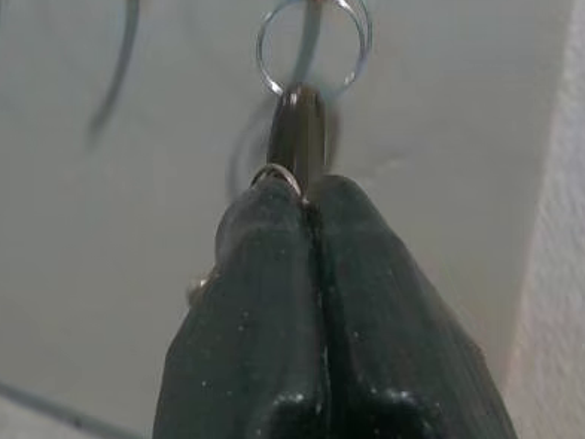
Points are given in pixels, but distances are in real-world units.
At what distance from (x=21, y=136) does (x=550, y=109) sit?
162 millimetres

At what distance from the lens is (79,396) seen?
21.4 centimetres

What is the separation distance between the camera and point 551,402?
16.0cm

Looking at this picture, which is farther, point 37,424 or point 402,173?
point 37,424

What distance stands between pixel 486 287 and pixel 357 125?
52 millimetres

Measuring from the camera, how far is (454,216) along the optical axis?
15.4 cm

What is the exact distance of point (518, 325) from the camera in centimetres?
15.7

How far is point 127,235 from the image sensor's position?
190 mm

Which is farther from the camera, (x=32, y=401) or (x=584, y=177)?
(x=32, y=401)

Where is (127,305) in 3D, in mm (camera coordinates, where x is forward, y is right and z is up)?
(196, -54, -28)

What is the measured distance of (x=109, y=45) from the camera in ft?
0.581

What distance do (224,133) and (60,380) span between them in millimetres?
114

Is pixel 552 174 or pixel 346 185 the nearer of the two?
pixel 346 185

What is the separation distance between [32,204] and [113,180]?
3.7cm

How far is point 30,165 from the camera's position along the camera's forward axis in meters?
0.199

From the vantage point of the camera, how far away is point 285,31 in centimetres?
15.7

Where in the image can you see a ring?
[314, 45]

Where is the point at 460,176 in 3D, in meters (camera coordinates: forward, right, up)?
(0.151, 0.041, 0.011)
